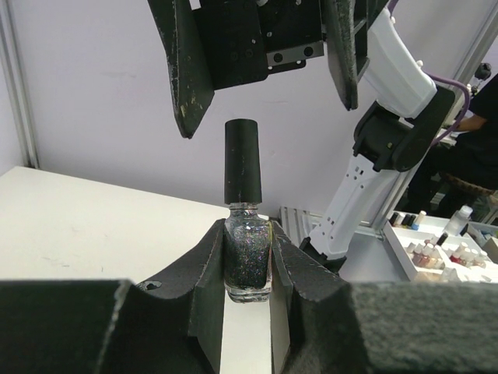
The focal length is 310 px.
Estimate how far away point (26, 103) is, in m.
0.770
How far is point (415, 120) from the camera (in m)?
0.420
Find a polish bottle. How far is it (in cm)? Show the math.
Pixel: (247, 257)
Endpoints: (247, 119), (247, 301)
Apparent size = 301 − 119 = 182 px
Physical size ≈ 7.8 cm
Depth = focal length × physical size / apparent size = 310 × 7.8 / 182 = 13.3 cm
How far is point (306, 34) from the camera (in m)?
0.200
